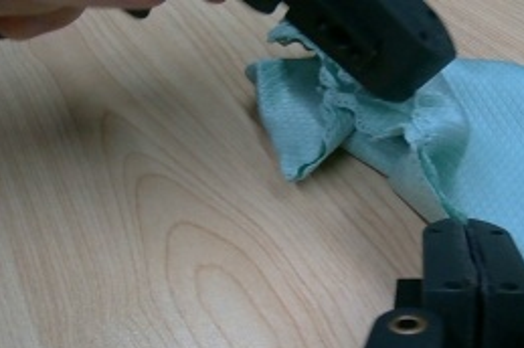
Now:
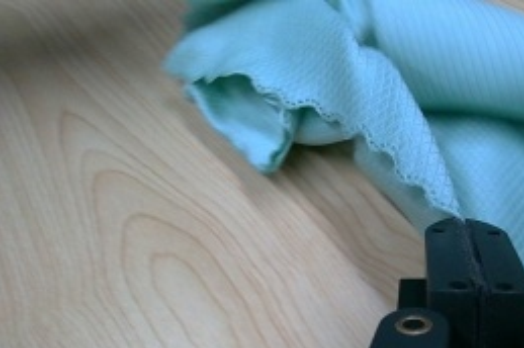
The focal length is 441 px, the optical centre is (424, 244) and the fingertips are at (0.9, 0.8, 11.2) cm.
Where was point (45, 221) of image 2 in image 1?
[88, 226]
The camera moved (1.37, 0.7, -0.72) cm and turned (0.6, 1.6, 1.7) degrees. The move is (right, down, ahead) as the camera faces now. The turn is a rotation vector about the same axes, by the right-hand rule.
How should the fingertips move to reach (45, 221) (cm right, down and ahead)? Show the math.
In image 1: (88, 226)
Lens distortion: small
Without the rotation = (88, 226) rotated by (-0.6, -1.6, -1.7) degrees = (68, 241)
Parallax in x = 68 - 45 = 23 px
Pixels from centre = 68 - 424 = -356 px
Depth = (focal length · move right - pixels from centre · move ahead) / parallax = (441 · 1.37 - (-356) · (-0.72)) / 23 = (604.17 - 256.32) / 23 = 347.85 / 23 = 15.1 cm
Right of the camera ≈ -13.2 cm
Down from the camera ≈ -0.8 cm
Offset = (right, down, depth) - fingertips = (-13.2, -0.8, 15.1) - (0.9, 0.8, 11.2) = (-14.1, -1.6, 3.9) cm
Would closing now pinch that exact spot? no
